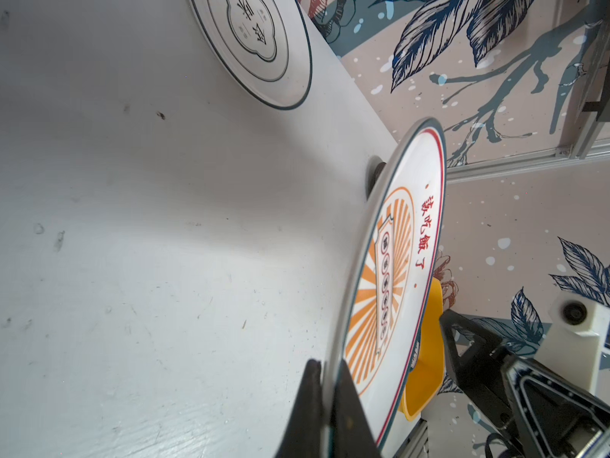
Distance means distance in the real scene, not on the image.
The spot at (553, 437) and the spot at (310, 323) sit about 25 cm from each other.
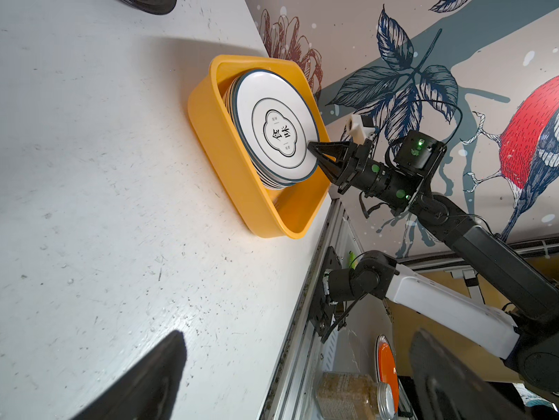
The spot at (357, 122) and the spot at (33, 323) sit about 47 cm from each other.
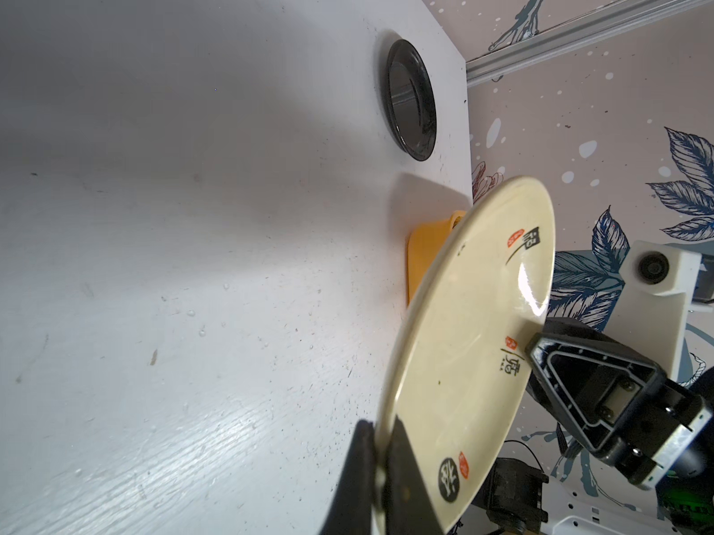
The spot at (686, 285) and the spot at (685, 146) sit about 56 cm from each other.
